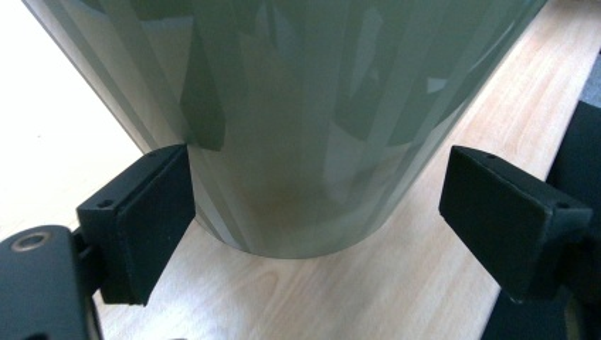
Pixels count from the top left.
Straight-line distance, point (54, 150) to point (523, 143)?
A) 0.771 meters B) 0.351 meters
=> B
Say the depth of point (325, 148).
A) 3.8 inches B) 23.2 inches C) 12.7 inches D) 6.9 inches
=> A
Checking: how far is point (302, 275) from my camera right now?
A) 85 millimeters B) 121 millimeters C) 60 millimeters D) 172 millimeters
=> D
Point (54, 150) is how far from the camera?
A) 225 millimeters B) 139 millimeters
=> A
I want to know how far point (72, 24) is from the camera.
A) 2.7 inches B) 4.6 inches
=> A
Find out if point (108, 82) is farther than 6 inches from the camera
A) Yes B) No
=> B
